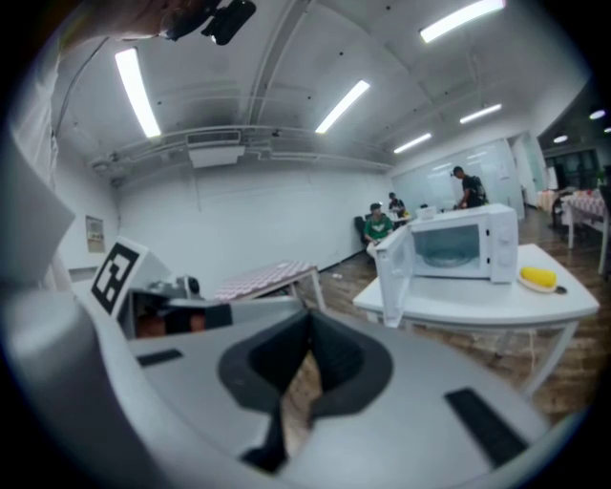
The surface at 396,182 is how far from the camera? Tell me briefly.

I'd estimate 5.05m.

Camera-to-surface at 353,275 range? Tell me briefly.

Somewhere near 2.71m.

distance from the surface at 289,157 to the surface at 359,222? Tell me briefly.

2.58m or so.

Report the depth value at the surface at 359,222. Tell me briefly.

Its depth is about 4.06m.

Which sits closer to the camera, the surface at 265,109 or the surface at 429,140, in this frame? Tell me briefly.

The surface at 265,109.

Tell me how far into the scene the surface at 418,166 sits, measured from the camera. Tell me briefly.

Approximately 4.14m.

